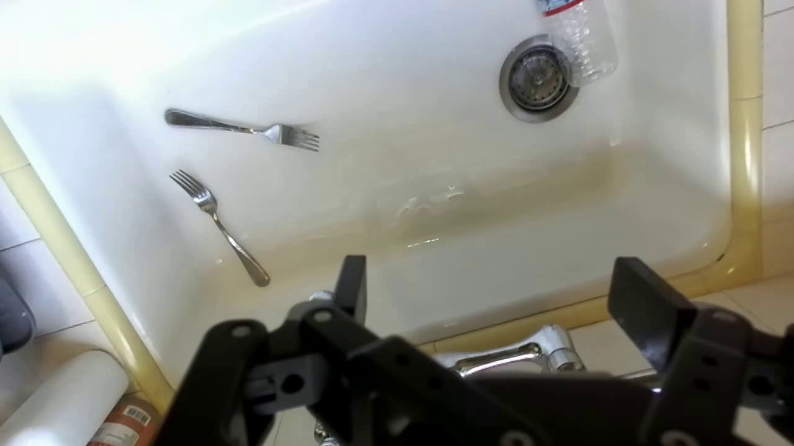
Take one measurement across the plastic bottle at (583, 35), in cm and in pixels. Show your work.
Physical span ≈ 7.1 cm
Opposite edges: (554, 44), (610, 28)
Span in the image = √((610 - 554)² + (44 - 28)²) = 58 px
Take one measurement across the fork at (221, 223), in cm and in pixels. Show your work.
Physical span ≈ 21.0 cm
Opposite edges: (178, 170), (269, 282)
Span in the image = √((269 - 178)² + (282 - 170)²) = 144 px
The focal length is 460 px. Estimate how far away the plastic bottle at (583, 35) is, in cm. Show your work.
Distance from the camera = focal length · physical span / span in the image = 460 · 7.1 / 58 = 56.3 cm
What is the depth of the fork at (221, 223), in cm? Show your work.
Distance from the camera = focal length · physical span / span in the image = 460 · 21.0 / 144 = 67.1 cm
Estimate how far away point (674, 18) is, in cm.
50.1
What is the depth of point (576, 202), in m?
0.666
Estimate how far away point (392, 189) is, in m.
0.658
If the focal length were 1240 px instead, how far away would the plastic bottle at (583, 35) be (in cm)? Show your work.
Distance from the camera = focal length · physical span / span in the image = 1240 · 7.1 / 58 = 151.8 cm
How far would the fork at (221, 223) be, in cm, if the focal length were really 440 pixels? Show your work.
Distance from the camera = focal length · physical span / span in the image = 440 · 21.0 / 144 = 64.2 cm
